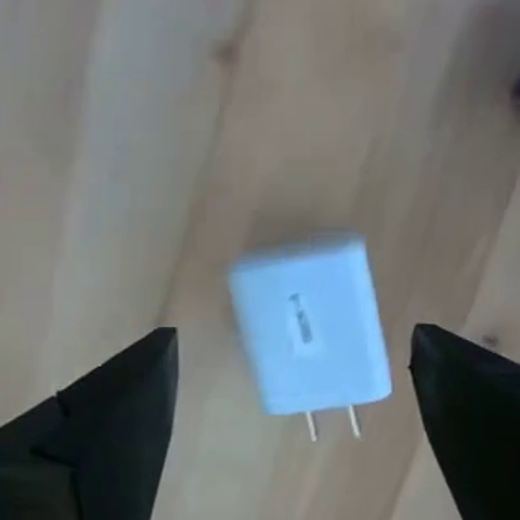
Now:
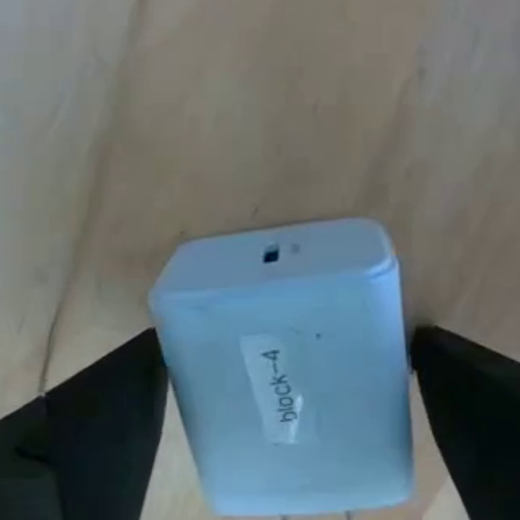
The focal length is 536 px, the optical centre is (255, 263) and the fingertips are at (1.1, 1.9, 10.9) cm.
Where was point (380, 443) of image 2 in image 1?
[366, 357]
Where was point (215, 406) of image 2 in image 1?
[264, 336]
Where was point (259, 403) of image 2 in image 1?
[289, 328]
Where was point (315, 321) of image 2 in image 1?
[319, 280]
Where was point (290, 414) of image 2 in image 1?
[308, 335]
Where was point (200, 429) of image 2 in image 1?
[256, 352]
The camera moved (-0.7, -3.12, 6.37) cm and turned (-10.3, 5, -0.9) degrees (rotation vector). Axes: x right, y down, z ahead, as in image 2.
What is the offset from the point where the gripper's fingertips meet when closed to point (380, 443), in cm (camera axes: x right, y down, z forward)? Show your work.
In image 1: (366, 357)
Lens distortion: small
Corrected for the turn = (366, 357) rotated by (10.3, -5, 0.9) degrees = (316, 260)
Shift in y = 260 - 443 = -183 px
Pixels from centre = 260 - 263 = -3 px
Depth = (focal length * move down - pixels from centre * move ahead) / shift = (536 * (-3.12) - (-3) * 6.37) / (-183) = (-1672.32 - (-19.11)) / (-183) = -1653.21 / (-183) = 9.0 cm
Right of the camera = (x - centre x) * depth / focal length = (380 - 255) * 9.0 / 536 = 2.1 cm
Down from the camera = (y - centre y) * depth / focal length = (443 - 263) * 9.0 / 536 = 3.0 cm
Offset = (right, down, depth) - fingertips = (2.1, 3.0, 9.0) - (1.1, 1.9, 10.9) = (1.0, 1.1, -1.9) cm
If I closed now, would that point be between the fingertips? yes
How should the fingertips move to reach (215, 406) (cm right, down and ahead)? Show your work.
In image 1: (264, 336)
Lens distortion: small
Corrected for the turn = (264, 336) rotated by (10.3, -5, 0.9) degrees = (217, 239)
Shift in y = 239 - 406 = -167 px
Pixels from centre = 239 - 263 = -24 px
Depth = (focal length * move down - pixels from centre * move ahead) / shift = (536 * (-3.12) - (-24) * 6.37) / (-167) = (-1672.32 - (-152.88)) / (-167) = -1519.44 / (-167) = 9.1 cm
Right of the camera = (x - centre x) * depth / focal length = (215 - 255) * 9.1 / 536 = -0.7 cm
Down from the camera = (y - centre y) * depth / focal length = (406 - 263) * 9.1 / 536 = 2.4 cm
Offset = (right, down, depth) - fingertips = (-0.7, 2.4, 9.1) - (1.1, 1.9, 10.9) = (-1.8, 0.5, -1.8) cm
If I closed now, would that point be between the fingertips? yes
